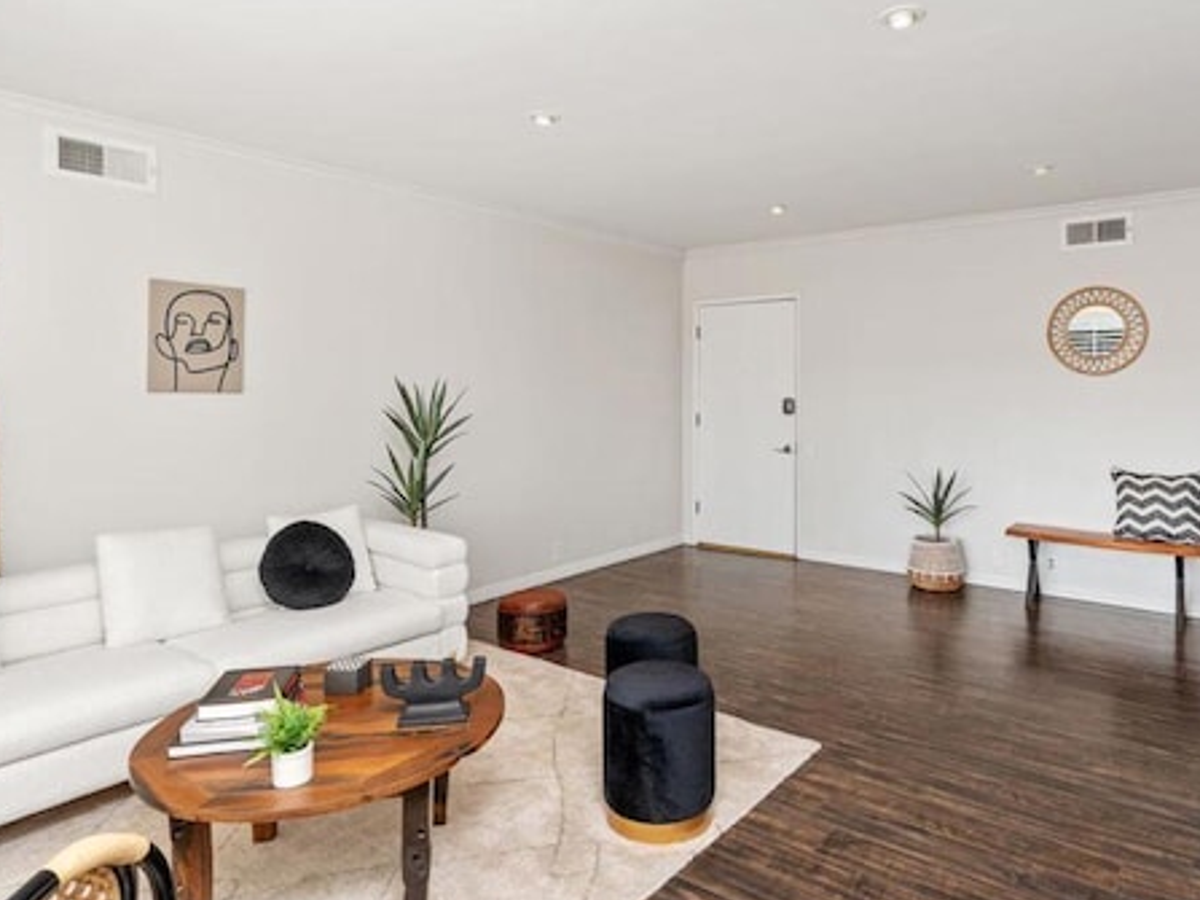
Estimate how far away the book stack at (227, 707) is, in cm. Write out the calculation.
Edge pixels: (169, 756), (300, 670)
True span ≈ 44.3 cm
Span in the image = √((300 - 169)² + (756 - 670)²) = 157 px
Focal length ≈ 800 px
Distance = focal length · true span / span in the image = 800 · 44.3 / 157 = 225.7 cm
